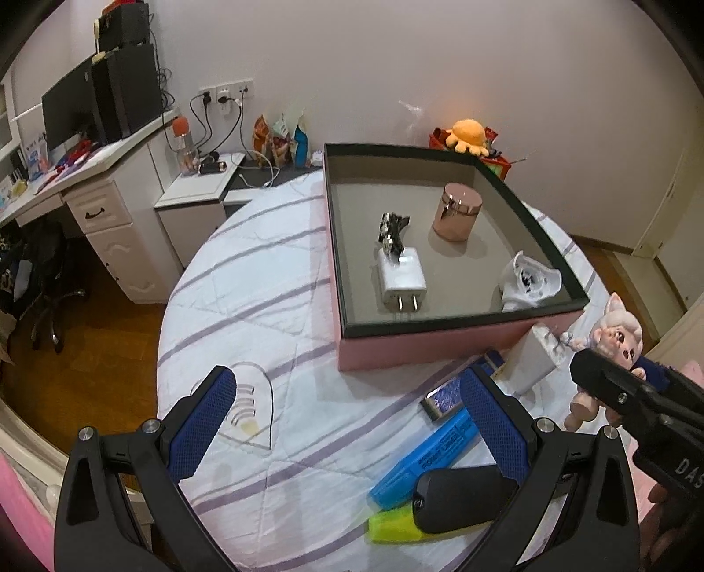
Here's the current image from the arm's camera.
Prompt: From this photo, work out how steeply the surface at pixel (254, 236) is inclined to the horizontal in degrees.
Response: about 0 degrees

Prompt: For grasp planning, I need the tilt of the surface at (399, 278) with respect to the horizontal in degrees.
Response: about 4 degrees

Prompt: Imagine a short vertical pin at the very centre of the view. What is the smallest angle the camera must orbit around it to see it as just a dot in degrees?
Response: about 40 degrees

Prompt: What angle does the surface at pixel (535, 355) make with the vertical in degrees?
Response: about 19 degrees

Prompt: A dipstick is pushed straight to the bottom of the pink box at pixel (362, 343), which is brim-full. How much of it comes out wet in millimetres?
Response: about 52 mm

